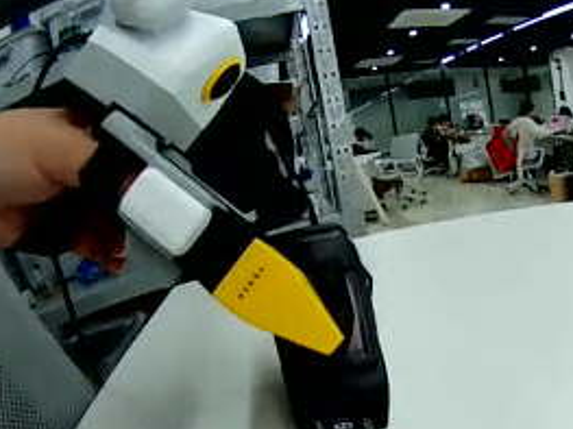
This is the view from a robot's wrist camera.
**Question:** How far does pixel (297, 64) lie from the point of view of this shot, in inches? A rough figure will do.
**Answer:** ~63in

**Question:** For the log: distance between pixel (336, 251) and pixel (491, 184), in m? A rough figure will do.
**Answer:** ~5.74m

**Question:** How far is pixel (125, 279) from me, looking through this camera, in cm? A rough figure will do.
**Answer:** ~109cm

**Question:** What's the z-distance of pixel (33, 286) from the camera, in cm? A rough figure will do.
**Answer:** ~132cm

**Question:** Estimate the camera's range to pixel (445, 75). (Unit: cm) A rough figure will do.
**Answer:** ~609cm

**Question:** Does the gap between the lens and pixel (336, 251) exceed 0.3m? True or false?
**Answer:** False

